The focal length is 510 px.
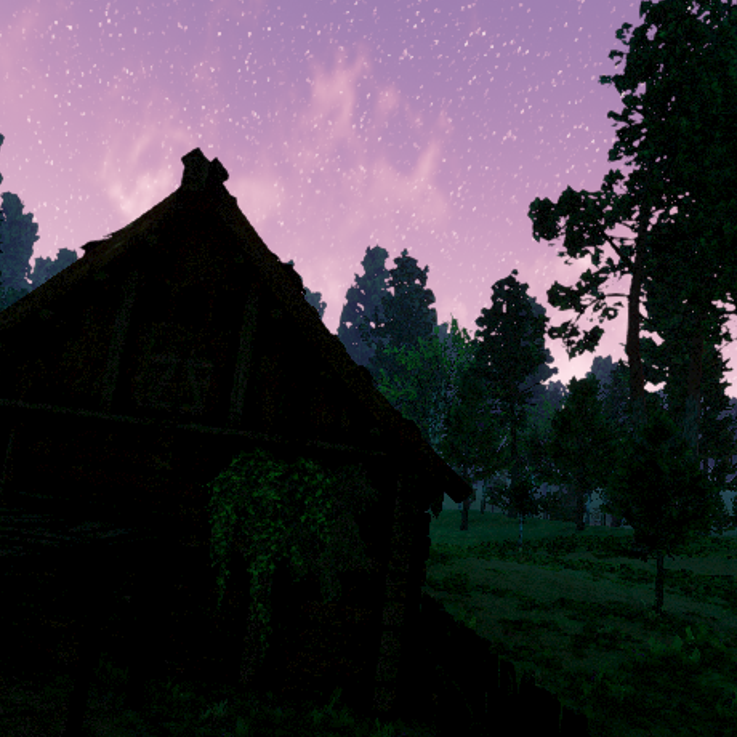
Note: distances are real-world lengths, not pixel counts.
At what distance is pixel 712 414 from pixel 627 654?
225ft

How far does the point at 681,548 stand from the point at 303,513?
3023 cm

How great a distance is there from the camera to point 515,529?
1711 inches

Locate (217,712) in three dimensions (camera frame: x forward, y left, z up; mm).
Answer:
(5411, 1750, -3984)

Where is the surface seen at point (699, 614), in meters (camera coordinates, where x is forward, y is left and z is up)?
(16.52, -10.63, -8.02)

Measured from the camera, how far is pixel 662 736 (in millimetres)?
5983

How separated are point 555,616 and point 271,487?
9749 mm

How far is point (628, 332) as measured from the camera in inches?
1326

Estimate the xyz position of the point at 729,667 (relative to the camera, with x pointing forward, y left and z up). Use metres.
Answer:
(8.82, -6.25, -5.23)

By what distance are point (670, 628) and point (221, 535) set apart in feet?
39.5

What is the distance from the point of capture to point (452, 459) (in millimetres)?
44989

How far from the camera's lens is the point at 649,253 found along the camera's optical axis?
39824 millimetres

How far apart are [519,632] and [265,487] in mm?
7020

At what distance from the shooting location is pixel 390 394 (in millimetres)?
64533

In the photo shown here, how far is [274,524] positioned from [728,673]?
7975 mm

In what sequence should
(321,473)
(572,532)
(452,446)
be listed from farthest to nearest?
(452,446) > (572,532) > (321,473)

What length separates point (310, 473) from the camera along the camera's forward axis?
7.52 m

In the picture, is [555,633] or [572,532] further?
[572,532]

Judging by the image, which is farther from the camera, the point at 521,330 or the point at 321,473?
the point at 521,330

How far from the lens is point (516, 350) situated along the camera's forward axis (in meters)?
48.5

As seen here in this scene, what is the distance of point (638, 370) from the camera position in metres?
32.5

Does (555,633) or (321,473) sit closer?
(321,473)

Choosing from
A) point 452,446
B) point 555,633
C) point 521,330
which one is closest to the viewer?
point 555,633
